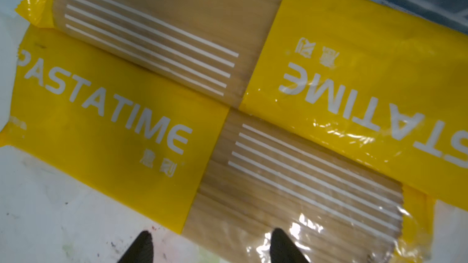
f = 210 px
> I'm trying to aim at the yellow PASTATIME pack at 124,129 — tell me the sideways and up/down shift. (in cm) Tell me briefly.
4.9 centimeters to the left and 2.7 centimeters up, roughly.
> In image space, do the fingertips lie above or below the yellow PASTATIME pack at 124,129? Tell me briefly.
In the image, the fingertips are below the yellow PASTATIME pack at 124,129.
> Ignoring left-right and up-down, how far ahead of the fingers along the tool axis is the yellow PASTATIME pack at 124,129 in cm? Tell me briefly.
4.8 centimeters along the approach axis.
